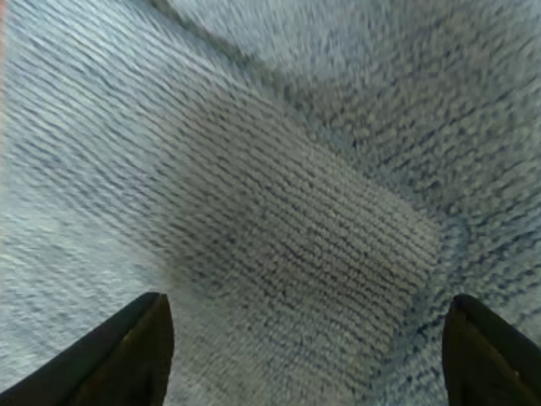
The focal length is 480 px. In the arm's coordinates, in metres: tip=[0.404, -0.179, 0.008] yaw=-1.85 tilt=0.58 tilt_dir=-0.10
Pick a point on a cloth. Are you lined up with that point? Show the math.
Cloth: at (377, 98)
Going straight down, the gripper lands at: (305, 306)
Error right in the picture ≈ 0.017 m
Error up in the picture ≈ 0.047 m
Picture right, in the arm's axes = (cos(yaw), sin(yaw)) = (cos(-1.85), sin(-1.85)) = (-0.276, -0.961)
Picture up, in the arm's axes = (-sin(yaw), cos(yaw)) = (0.961, -0.276)
Move = error right · picture right + error up · picture up = 0.017 · (-0.276, -0.961) + 0.047 · (0.961, -0.276) = (0.040, -0.029) m
Target = tip + move = (0.404, -0.179) + (0.040, -0.029) = (0.444, -0.208) m
Distance to move = √(0.040² + (-0.029)²) = 0.049 m
Lined up (within 0.02 m)? 0.049 ≥ 0.02, so no
